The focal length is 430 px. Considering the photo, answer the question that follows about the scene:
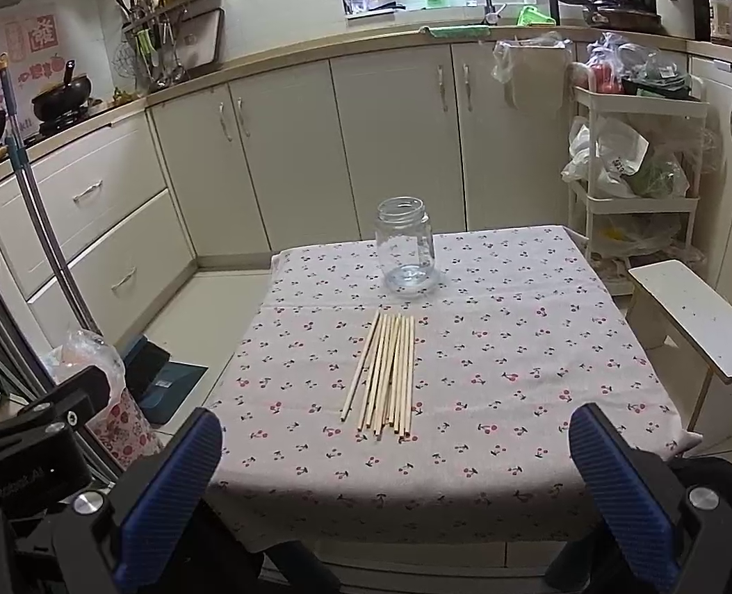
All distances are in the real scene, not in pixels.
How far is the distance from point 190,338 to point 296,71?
949mm

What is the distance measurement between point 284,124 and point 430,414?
3.899 ft

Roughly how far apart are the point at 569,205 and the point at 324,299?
93.8 cm

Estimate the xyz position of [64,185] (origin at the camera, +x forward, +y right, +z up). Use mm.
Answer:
(1050, -937, 338)

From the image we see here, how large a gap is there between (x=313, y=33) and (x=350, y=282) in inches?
57.51

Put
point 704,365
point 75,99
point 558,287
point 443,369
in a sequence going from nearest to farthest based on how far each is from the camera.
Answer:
1. point 443,369
2. point 558,287
3. point 704,365
4. point 75,99

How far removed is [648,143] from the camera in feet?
2.636

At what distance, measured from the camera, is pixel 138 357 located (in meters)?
1.014

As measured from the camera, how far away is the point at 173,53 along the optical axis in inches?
62.66

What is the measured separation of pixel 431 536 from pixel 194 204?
1.558 meters

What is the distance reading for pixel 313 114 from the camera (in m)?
1.289

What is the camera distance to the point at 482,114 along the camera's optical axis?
1.163 m

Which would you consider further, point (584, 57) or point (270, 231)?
point (270, 231)

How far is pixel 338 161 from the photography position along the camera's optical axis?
4.495 ft

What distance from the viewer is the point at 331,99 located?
1249 mm

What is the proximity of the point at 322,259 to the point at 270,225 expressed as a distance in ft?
2.957

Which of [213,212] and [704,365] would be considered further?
[213,212]

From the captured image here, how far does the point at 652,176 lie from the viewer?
89.5 centimetres

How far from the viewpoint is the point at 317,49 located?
115.7cm

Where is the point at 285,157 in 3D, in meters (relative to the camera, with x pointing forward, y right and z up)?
(1.399, -0.281, 0.477)

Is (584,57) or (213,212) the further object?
(213,212)

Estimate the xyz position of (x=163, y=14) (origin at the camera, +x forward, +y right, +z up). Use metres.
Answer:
(1.483, -0.957, 1.278)

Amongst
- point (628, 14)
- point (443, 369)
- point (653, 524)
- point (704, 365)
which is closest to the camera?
point (653, 524)
